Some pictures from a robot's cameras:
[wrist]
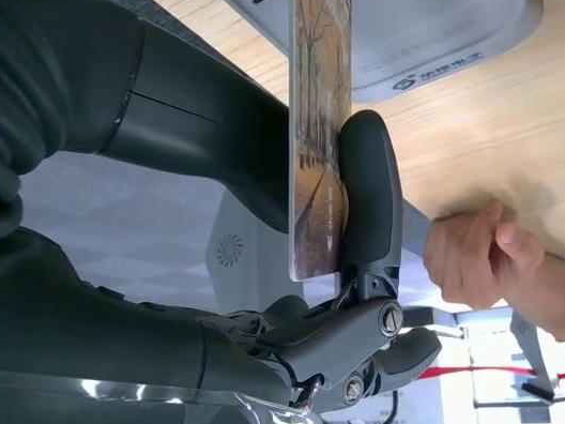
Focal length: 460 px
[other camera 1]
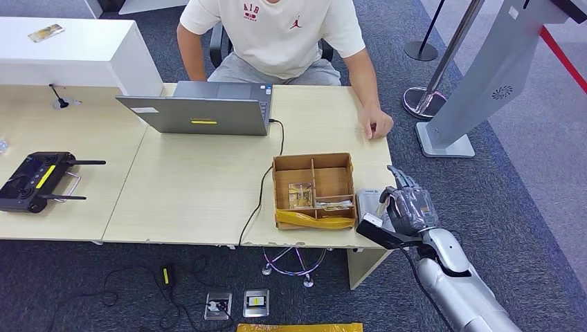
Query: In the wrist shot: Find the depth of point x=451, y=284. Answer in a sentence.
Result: The camera is 0.389 m from point x=451, y=284.
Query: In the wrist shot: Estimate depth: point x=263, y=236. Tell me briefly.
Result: 1.247 m from the camera.
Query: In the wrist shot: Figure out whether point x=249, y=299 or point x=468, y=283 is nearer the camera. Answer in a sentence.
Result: Pretty sure it's point x=468, y=283.
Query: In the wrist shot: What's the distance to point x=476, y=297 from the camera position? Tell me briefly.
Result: 0.380 m from the camera.
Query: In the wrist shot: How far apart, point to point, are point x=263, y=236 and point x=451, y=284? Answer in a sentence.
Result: It comes to 0.881 m.
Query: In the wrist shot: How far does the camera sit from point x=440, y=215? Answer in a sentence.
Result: The depth is 0.396 m.
